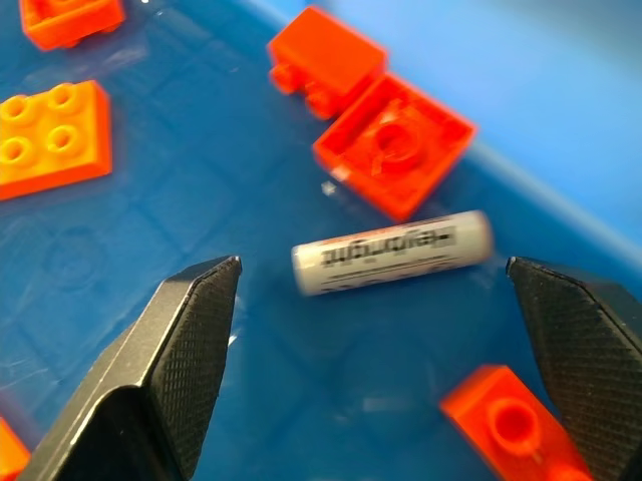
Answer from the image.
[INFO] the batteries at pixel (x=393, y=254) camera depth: 10.2 centimetres
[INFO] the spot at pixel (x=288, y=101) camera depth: 13.3 centimetres
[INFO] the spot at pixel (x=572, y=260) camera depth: 10.5 centimetres
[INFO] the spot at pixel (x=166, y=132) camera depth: 13.4 centimetres
